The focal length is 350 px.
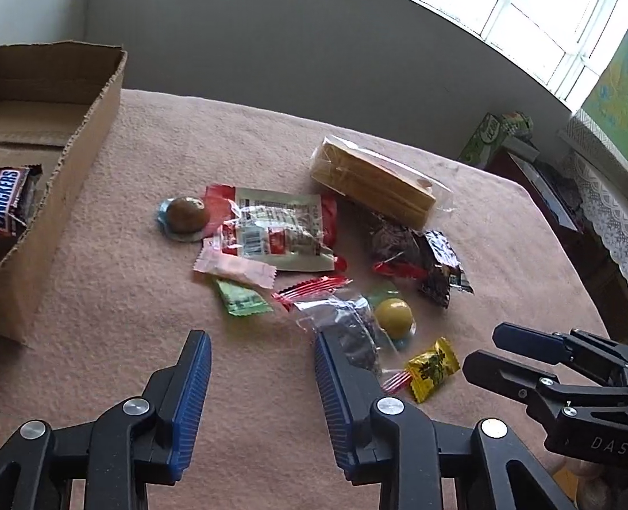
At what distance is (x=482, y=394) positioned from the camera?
0.230m

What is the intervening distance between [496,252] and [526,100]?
89.1 centimetres

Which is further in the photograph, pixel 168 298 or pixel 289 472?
pixel 168 298

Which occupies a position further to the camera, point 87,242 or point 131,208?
point 131,208

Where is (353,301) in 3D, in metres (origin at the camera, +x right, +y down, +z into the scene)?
(0.023, 0.027, 0.207)

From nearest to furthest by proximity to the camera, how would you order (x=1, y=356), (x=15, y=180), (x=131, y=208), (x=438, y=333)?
(x=1, y=356)
(x=15, y=180)
(x=131, y=208)
(x=438, y=333)

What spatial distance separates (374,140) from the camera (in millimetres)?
425

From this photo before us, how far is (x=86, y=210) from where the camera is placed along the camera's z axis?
0.661ft

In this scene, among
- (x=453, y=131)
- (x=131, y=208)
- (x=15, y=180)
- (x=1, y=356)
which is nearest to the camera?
(x=1, y=356)

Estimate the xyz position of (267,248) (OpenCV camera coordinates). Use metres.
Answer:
(-0.031, -0.004, 0.234)

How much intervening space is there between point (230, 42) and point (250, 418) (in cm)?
77.0

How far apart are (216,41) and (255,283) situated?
693mm

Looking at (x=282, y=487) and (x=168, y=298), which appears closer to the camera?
(x=282, y=487)

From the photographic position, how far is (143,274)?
189 millimetres

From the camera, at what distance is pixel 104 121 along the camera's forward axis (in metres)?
0.219

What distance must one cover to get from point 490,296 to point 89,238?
34.0cm

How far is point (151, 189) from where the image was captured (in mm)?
236

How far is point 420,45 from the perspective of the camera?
0.759 m

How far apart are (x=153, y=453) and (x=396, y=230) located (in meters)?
0.234

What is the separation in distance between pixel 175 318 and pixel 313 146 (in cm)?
24.3

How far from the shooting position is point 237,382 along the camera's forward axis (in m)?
0.173

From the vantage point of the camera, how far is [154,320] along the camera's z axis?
175 mm

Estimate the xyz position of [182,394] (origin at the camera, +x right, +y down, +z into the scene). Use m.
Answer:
(-0.032, 0.035, 0.079)
